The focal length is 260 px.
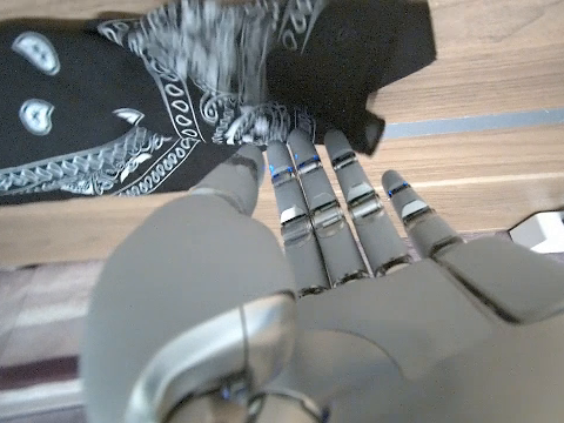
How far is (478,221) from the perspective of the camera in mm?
414

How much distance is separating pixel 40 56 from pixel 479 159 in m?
0.40

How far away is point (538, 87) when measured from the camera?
20.6 cm

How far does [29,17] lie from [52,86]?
1.50 inches

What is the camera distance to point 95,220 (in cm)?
40.5

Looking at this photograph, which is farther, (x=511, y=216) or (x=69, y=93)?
(x=511, y=216)

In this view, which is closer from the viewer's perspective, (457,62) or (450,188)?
(457,62)

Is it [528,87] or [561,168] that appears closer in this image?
[528,87]

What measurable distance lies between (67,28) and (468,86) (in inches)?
11.55

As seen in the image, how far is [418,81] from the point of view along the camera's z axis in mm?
205

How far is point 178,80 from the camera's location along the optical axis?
19.8 cm

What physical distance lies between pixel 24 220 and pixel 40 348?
219 mm

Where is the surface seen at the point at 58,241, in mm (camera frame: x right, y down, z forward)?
(-363, 46, 468)

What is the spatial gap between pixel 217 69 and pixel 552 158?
14.85 inches

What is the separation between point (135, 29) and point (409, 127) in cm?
22.9

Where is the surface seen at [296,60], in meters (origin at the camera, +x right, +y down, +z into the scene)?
(0.011, -0.093, 0.178)

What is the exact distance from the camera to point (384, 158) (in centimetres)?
28.4

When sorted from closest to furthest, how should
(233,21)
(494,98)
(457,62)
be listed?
(233,21), (457,62), (494,98)

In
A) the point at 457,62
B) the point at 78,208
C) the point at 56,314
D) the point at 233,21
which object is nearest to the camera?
the point at 233,21

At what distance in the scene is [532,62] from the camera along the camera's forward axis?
7.40 inches

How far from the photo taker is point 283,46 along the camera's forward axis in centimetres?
17.4

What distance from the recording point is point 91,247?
491mm

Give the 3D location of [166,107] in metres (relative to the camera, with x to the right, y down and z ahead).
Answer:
(-0.087, -0.073, 0.213)
